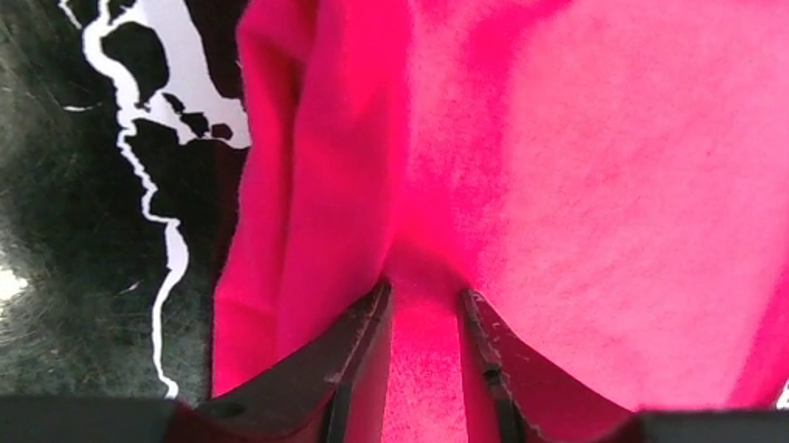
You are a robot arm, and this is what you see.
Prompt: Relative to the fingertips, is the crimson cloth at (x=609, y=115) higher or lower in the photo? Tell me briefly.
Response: The crimson cloth at (x=609, y=115) is higher in the photo.

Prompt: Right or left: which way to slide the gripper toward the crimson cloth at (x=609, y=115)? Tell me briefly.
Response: right

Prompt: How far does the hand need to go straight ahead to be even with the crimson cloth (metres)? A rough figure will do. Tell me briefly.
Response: Approximately 0.04 m.

